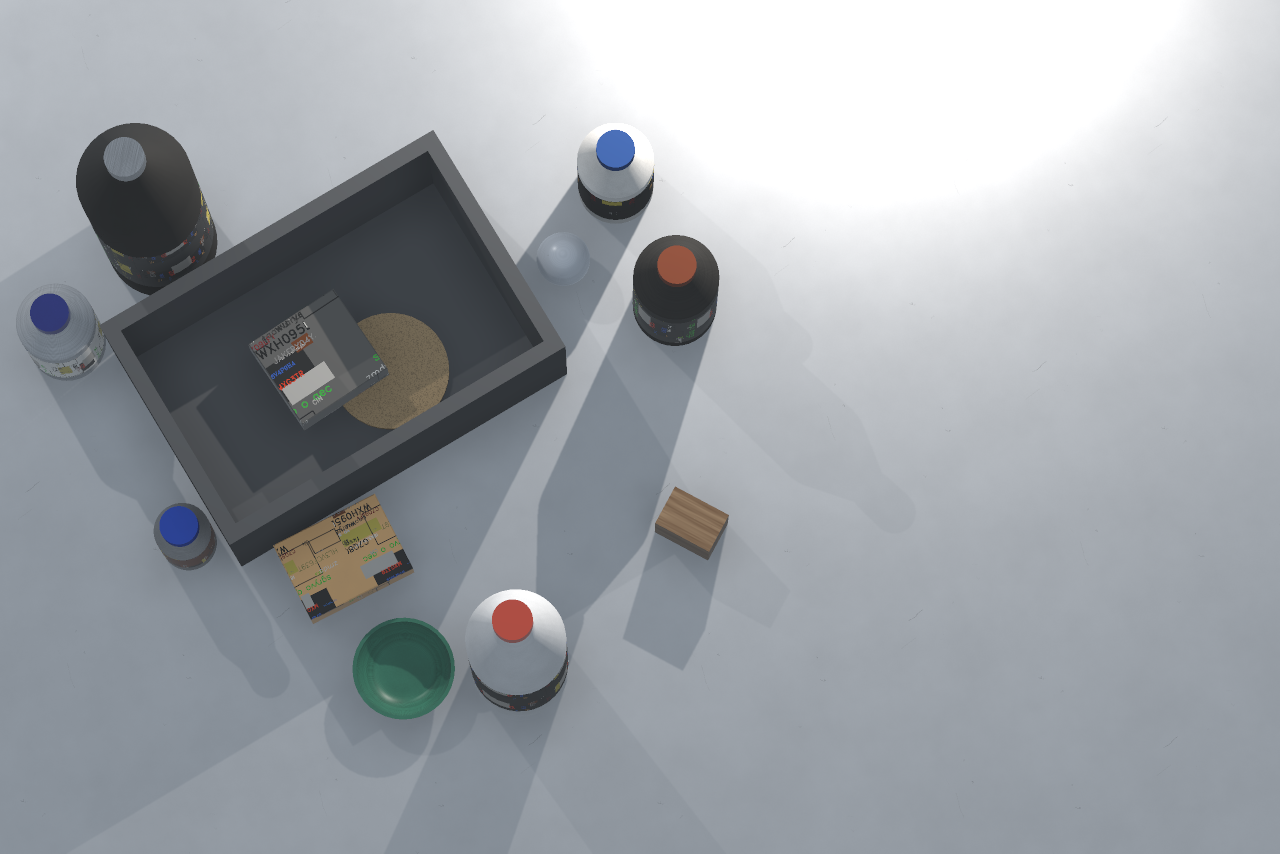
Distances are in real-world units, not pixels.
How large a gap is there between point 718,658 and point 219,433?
43.4cm

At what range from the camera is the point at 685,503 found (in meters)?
3.884

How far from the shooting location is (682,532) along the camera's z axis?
388.0 cm

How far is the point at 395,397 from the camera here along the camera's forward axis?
3940 millimetres

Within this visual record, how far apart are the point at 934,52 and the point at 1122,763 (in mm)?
591

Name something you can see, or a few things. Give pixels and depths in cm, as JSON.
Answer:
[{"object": "bottle", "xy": [145, 205], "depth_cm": 370.5}, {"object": "box", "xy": [343, 558], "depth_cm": 389.8}]

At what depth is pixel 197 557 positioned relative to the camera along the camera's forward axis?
3.873 metres

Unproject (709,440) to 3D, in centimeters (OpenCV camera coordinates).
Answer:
(5.5, 1.1, 394.2)

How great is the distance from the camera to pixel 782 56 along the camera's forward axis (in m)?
3.994

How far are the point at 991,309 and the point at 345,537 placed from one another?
54.6 centimetres

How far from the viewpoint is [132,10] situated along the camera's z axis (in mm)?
3999

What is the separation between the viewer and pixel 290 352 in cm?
391.5

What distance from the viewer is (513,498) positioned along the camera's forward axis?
12.905ft

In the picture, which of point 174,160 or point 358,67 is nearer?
point 174,160

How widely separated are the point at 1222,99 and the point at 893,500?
0.422m

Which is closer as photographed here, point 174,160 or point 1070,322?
point 174,160

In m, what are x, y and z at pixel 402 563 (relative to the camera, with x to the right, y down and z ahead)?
(-0.186, 0.107, 3.897)
